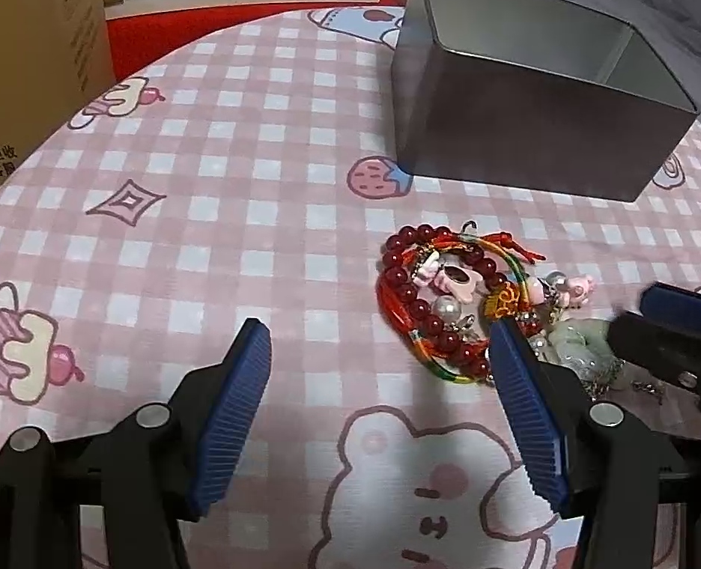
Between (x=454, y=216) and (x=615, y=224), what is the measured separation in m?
0.093

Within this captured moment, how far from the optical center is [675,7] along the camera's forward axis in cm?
95.4

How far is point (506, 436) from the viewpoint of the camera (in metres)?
0.151

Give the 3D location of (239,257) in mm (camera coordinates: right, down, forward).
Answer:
(-42, -9, 173)

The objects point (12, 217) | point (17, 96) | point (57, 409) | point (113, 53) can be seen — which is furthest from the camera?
point (113, 53)

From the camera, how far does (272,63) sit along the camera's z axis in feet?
0.779

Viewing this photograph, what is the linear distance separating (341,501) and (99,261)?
12.2 cm

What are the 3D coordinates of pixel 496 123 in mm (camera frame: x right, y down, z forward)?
(62, -67, 180)

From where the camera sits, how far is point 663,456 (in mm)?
66

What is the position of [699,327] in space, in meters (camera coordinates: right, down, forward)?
(0.137, 0.023, 0.146)

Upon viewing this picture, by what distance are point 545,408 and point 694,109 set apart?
7.56 inches

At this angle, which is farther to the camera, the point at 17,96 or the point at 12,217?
the point at 17,96

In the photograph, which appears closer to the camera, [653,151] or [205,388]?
[205,388]

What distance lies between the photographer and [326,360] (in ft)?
0.518

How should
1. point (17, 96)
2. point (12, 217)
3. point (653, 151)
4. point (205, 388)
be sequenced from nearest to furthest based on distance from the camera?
1. point (205, 388)
2. point (12, 217)
3. point (653, 151)
4. point (17, 96)

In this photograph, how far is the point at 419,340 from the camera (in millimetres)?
161

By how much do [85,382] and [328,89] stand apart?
0.186 m

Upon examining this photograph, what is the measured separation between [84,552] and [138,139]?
0.175 m

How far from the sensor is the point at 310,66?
0.788ft

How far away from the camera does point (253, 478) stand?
134mm

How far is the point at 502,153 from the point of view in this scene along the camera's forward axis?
19.5 centimetres

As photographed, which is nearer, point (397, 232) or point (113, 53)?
point (397, 232)
